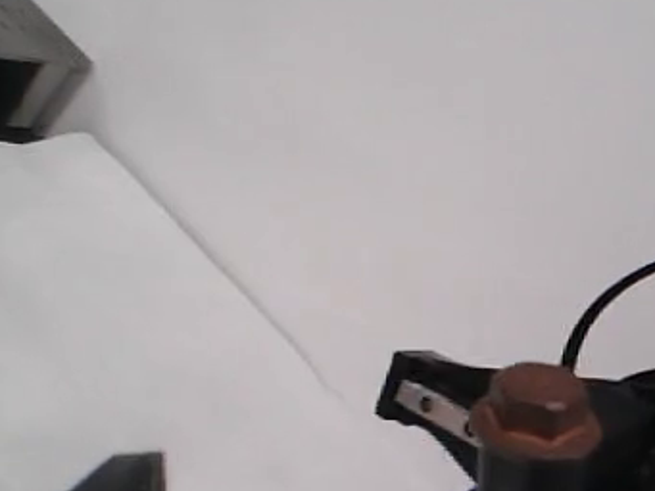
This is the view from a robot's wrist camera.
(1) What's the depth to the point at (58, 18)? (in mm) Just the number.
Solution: 876
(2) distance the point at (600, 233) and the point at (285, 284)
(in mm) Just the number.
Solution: 274
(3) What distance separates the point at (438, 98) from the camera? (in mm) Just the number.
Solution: 753
